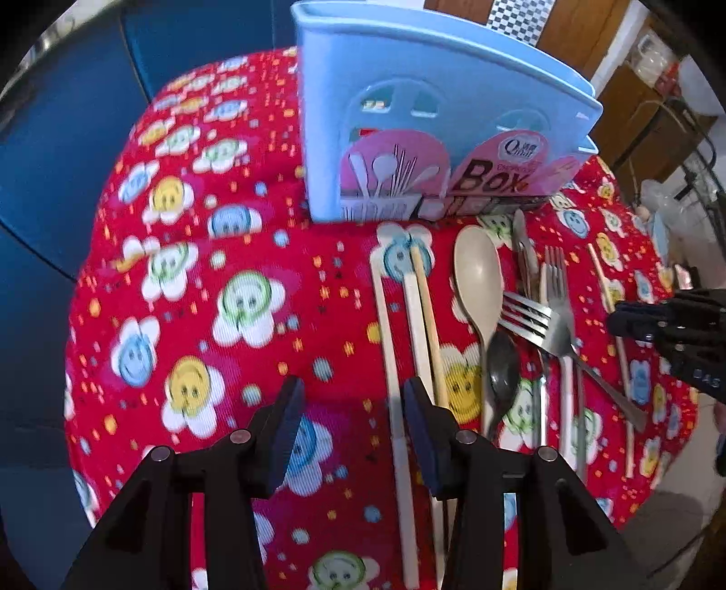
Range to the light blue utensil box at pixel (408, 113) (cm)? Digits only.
8.6

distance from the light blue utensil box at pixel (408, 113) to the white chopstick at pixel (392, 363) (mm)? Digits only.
106

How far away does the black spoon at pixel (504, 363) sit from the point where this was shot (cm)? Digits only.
11.8

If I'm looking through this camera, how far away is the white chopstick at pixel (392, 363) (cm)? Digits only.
12.5

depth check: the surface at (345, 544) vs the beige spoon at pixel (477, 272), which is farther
beige spoon at pixel (477, 272)

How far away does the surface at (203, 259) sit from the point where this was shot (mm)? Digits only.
136

